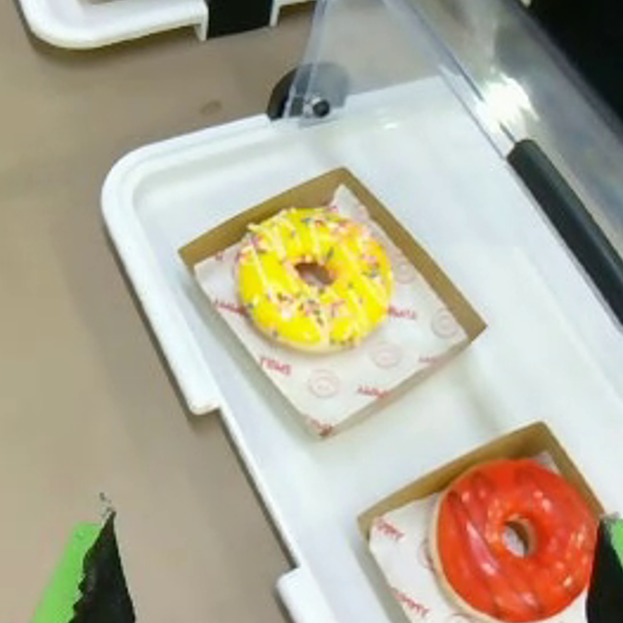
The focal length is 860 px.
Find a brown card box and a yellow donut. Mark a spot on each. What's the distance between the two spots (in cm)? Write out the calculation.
Brown card box: pixel (536, 439), depth ≈ 48.0 cm
Yellow donut: pixel (309, 266), depth ≈ 51.0 cm
Gap in the image plane ≈ 16.5 cm
Depth gap = 51.0 - 48.0 = 3.0 cm
Straight-line distance = √(gap in the image plane² + depth gap²) = √(16.5² + 3.0²) = 16.8 cm
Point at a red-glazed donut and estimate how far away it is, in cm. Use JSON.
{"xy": [531, 586], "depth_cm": 43.2}
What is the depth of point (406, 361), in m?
0.511
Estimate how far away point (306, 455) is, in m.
0.470
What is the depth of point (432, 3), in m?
0.430
